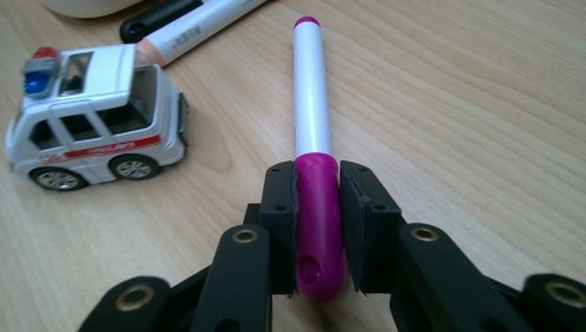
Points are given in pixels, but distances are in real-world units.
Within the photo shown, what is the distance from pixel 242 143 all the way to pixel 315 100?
3.8 cm

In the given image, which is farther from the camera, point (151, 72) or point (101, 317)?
point (151, 72)

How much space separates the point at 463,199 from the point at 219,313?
0.340ft

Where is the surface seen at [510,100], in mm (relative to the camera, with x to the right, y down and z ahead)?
(104, -31, 142)

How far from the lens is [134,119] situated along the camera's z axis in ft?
0.33

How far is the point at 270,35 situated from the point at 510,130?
129 millimetres

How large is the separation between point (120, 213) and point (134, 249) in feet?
0.05

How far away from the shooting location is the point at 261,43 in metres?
0.17

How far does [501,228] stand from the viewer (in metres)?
0.11

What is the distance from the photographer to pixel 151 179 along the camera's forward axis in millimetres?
121

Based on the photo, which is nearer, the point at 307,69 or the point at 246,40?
the point at 307,69

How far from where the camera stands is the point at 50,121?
0.09 metres

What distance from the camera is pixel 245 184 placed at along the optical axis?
0.392ft

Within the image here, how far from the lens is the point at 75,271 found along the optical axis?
10.2 centimetres

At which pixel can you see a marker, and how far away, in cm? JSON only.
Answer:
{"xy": [313, 118], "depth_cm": 10.5}

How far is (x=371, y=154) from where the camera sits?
12.7 cm

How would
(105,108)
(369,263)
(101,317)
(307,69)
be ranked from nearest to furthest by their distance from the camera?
(101,317)
(369,263)
(105,108)
(307,69)

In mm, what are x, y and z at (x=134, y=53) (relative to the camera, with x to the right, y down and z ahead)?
(-55, -40, 105)
